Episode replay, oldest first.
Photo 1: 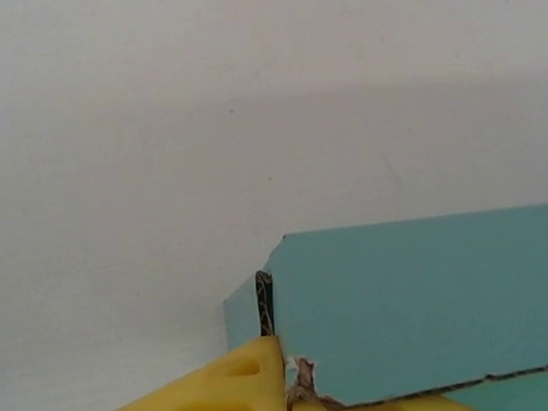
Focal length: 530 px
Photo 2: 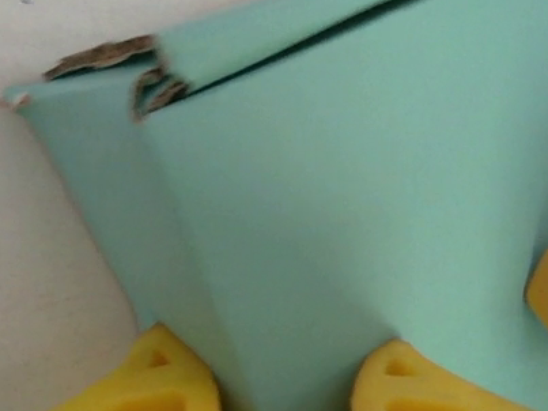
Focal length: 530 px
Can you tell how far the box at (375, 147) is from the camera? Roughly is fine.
8 centimeters from the camera.
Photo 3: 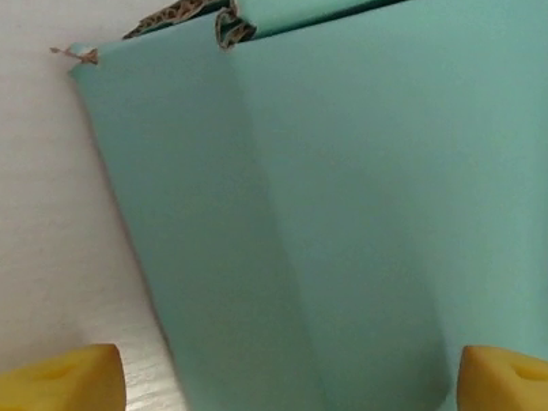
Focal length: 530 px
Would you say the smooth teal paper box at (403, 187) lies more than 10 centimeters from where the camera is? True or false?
false
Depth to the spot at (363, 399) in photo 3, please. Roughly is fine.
Approximately 8 centimeters.
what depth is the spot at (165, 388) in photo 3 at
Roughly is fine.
11 centimeters, roughly.
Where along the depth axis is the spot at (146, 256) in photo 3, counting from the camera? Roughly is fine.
About 10 centimeters from the camera.
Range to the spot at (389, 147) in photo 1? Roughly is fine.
Approximately 21 centimeters.
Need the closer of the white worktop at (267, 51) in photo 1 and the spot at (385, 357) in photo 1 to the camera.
The spot at (385, 357) in photo 1 sits closer.
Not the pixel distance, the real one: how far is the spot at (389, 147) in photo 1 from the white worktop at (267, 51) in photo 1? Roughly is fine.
My estimate is 6 centimeters.
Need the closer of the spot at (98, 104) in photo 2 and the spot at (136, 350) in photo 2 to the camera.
Looks like the spot at (98, 104) in photo 2.
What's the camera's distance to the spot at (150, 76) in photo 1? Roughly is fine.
Close to 21 centimeters.
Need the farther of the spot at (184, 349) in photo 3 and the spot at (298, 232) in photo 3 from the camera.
The spot at (184, 349) in photo 3 is more distant.
